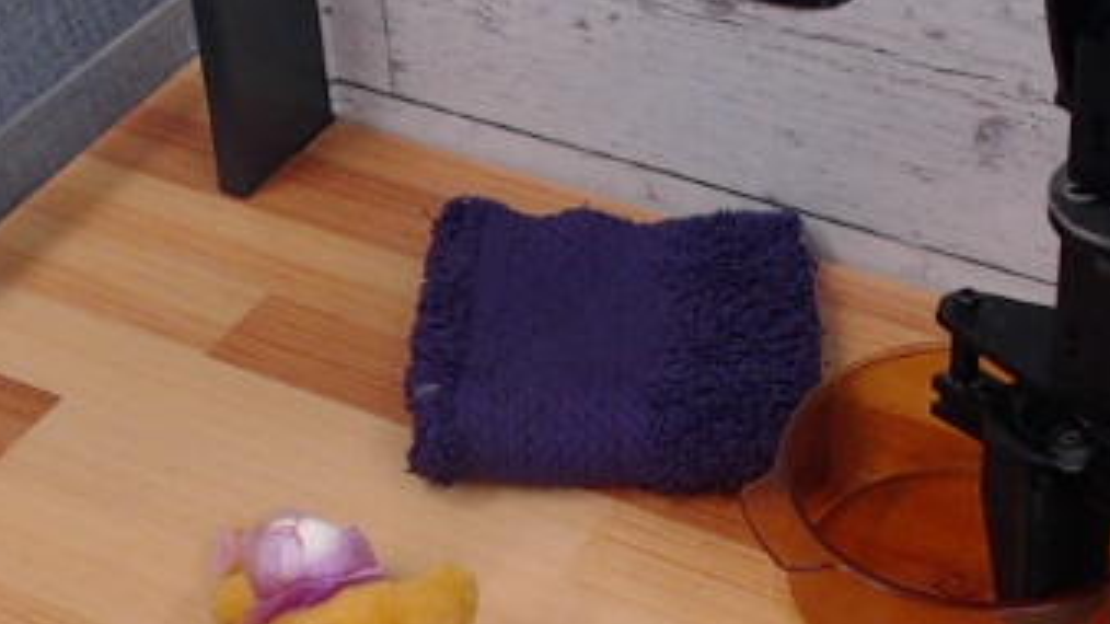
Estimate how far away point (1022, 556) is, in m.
0.420
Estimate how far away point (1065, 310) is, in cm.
38.0
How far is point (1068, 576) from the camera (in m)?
0.433
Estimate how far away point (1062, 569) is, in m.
0.430
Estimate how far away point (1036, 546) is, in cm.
41.9
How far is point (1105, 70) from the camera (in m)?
0.344
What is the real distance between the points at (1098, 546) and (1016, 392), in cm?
4.5
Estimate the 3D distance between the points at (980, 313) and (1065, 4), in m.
0.082
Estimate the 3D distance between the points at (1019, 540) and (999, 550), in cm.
0.8
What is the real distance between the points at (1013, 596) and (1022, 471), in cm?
3.5
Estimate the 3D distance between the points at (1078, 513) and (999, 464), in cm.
2.5
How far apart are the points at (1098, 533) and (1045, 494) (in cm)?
2.7
